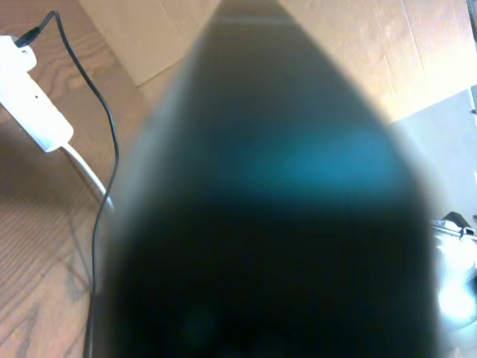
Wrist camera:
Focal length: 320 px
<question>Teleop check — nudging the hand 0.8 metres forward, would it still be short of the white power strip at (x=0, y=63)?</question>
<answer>No</answer>
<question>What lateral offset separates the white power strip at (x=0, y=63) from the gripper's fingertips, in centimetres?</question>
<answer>29.0 centimetres left</answer>
